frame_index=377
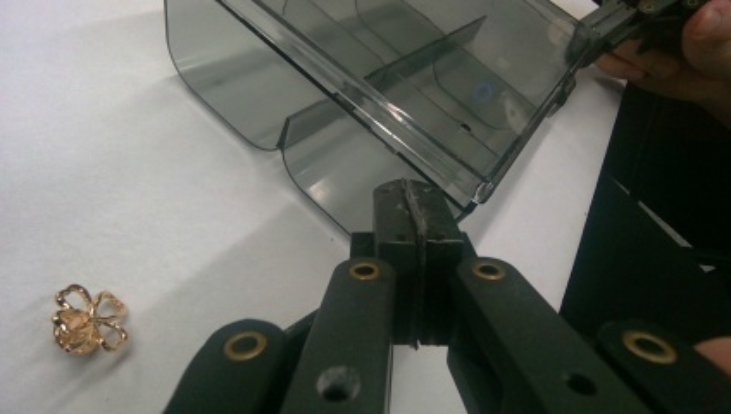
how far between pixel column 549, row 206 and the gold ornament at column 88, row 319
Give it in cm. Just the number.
19.6
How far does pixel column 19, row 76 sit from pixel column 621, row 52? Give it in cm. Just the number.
35.5
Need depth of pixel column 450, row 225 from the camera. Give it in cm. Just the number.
8.5
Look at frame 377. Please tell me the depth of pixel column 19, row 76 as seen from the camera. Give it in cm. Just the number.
12.3
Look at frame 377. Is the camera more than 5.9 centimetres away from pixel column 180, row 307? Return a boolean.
true
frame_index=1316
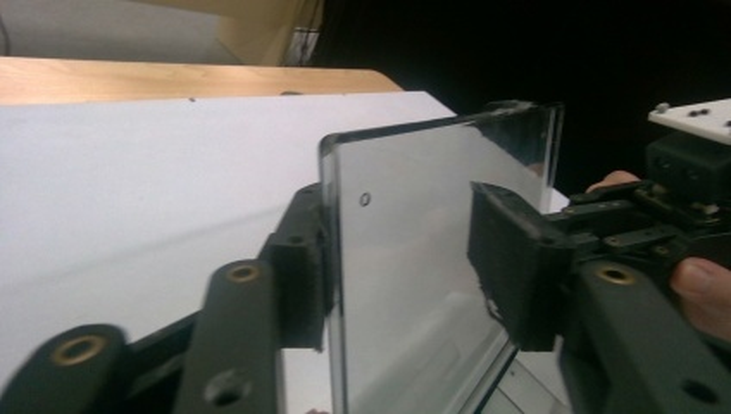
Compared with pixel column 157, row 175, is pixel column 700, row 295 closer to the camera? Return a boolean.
true
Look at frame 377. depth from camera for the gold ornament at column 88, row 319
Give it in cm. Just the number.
9.2
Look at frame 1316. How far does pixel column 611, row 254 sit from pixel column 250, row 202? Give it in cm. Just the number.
22.7
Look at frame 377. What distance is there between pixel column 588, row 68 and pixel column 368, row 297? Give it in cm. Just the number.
37.0
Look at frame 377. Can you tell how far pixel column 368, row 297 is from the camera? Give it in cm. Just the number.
6.5
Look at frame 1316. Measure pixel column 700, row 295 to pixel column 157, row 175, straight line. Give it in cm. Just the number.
32.0
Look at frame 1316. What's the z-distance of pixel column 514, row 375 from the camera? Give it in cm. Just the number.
24.6
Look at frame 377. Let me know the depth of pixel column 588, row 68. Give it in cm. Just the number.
33.9
